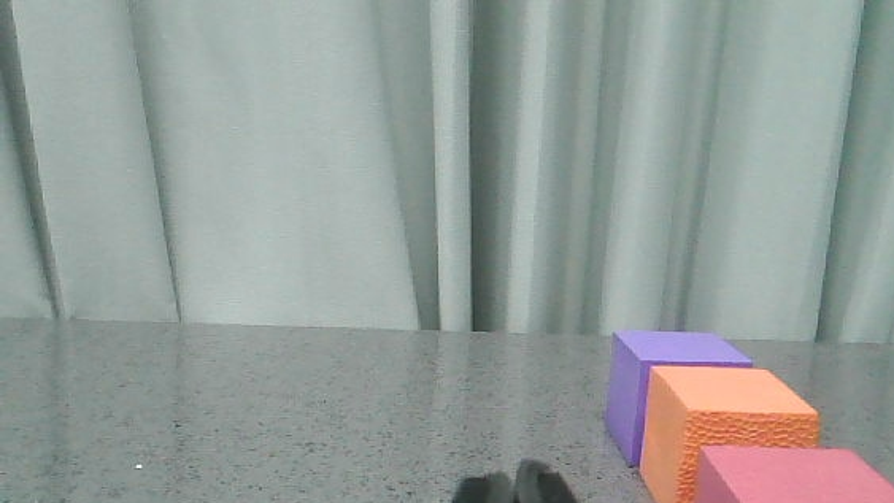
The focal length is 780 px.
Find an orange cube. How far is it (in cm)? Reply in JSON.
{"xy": [696, 405], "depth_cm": 33.8}
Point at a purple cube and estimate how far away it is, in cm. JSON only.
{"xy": [640, 349], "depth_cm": 42.3}
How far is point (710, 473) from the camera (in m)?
0.284
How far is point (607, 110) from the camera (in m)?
0.653
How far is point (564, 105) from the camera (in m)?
0.640
